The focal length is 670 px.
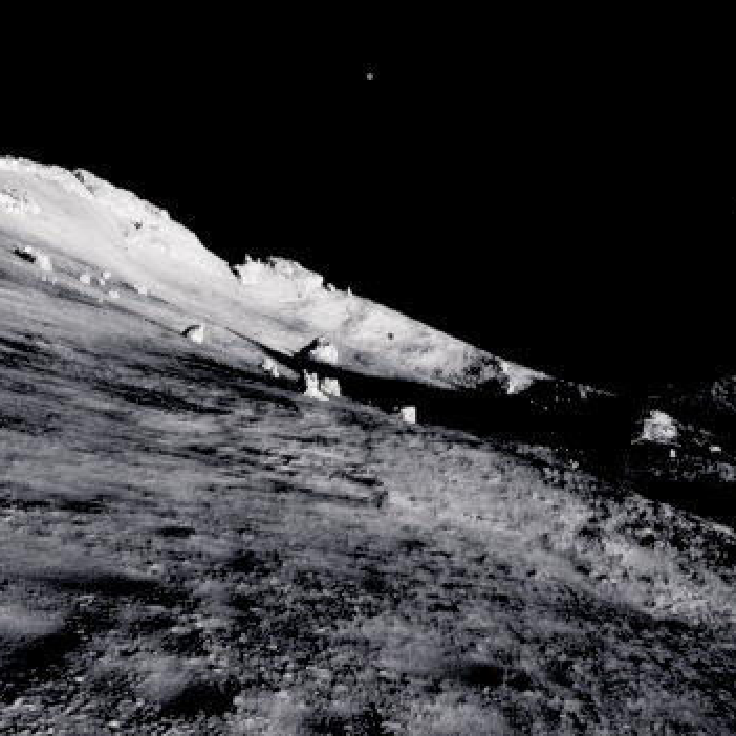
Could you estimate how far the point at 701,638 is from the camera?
15674 mm

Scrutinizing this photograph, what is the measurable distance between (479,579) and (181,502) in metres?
5.85

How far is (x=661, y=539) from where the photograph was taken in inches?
994

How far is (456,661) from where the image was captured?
8.02 metres

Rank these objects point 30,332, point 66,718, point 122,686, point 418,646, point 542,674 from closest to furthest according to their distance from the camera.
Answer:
point 66,718, point 122,686, point 418,646, point 542,674, point 30,332

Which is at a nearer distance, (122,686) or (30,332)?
(122,686)

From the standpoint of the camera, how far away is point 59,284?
52.1 metres

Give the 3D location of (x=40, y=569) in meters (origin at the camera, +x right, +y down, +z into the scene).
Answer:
(-2.96, 1.78, 6.34)

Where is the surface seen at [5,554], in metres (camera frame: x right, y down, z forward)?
(-3.31, 1.66, 6.37)

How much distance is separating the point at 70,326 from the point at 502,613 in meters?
26.7

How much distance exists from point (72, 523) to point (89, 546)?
692 mm

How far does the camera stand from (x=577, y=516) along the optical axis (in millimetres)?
24597

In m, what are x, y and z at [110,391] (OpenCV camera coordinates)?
(-7.35, 0.57, 19.28)

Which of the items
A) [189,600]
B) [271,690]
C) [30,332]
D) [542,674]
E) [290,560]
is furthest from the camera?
[30,332]

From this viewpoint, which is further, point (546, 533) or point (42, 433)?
point (546, 533)

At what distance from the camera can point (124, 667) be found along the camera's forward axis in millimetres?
5157

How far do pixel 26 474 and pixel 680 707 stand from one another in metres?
9.07

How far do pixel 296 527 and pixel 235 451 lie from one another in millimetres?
6161

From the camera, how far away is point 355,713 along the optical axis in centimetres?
580

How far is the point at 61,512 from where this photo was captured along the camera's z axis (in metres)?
8.16

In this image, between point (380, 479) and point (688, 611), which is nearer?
point (688, 611)

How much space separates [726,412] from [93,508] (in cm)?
7166

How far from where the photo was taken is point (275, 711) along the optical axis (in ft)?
17.5
